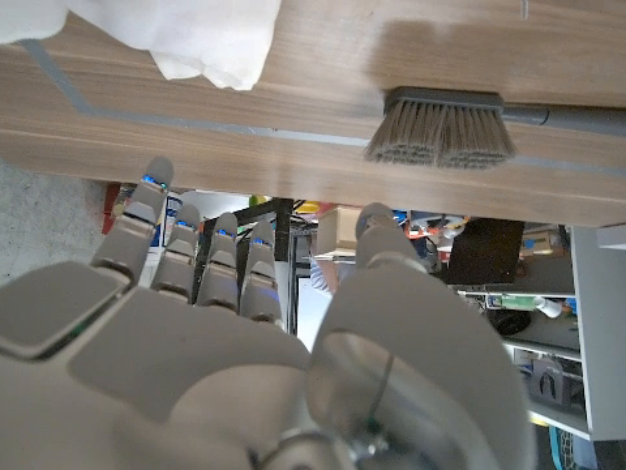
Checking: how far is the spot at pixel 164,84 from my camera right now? 27.9 cm
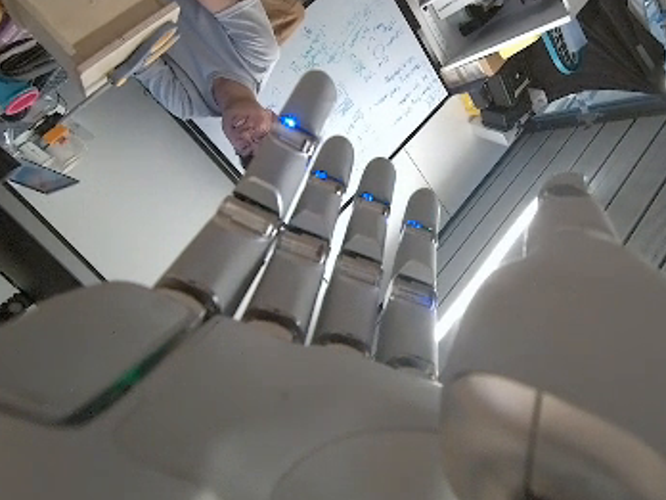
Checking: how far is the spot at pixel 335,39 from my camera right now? 206.6 cm
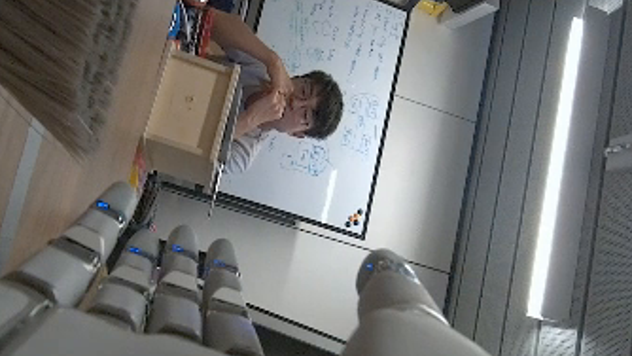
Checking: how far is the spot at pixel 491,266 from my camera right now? 218.2 cm
